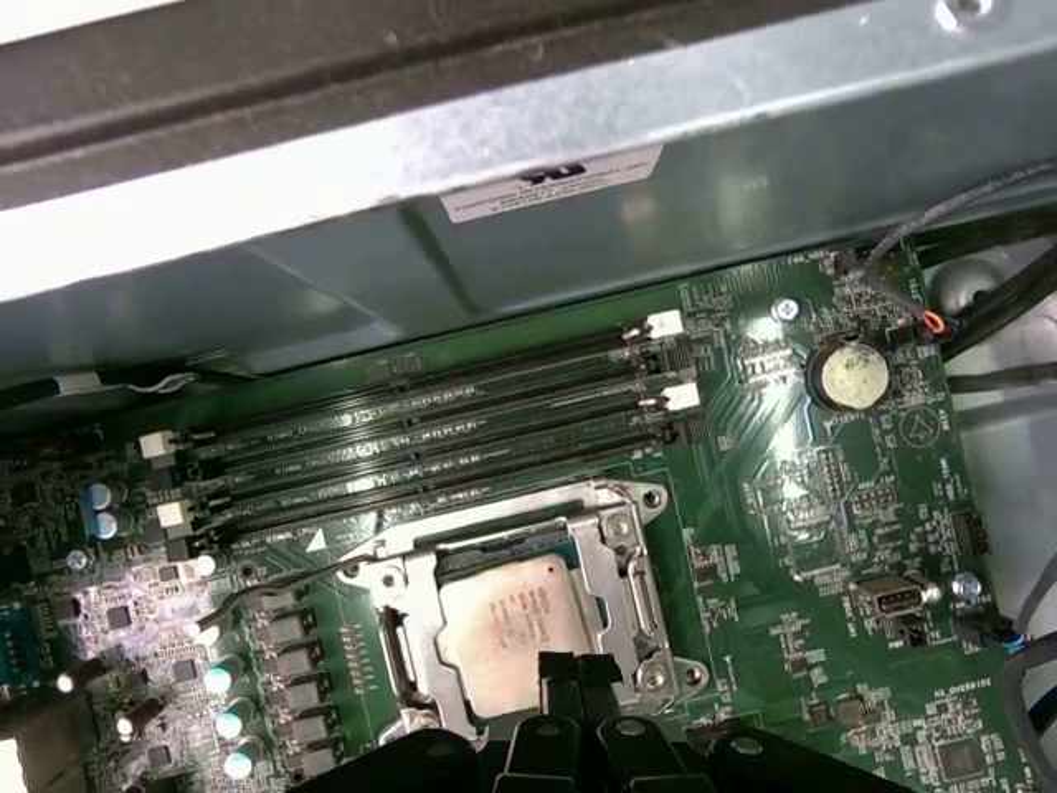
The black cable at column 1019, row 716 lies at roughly 190 mm from the camera.
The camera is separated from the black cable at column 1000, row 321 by 204 mm.
